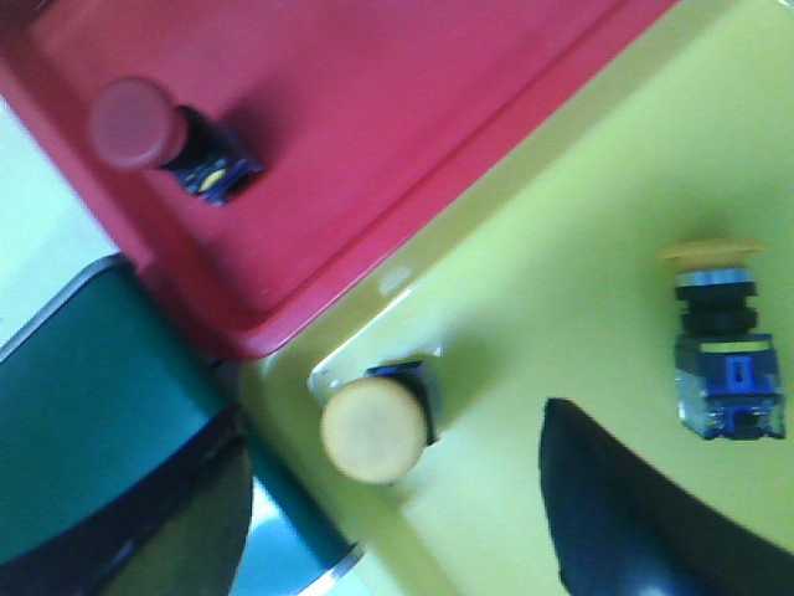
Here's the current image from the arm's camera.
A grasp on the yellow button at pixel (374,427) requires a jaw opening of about 37 mm.
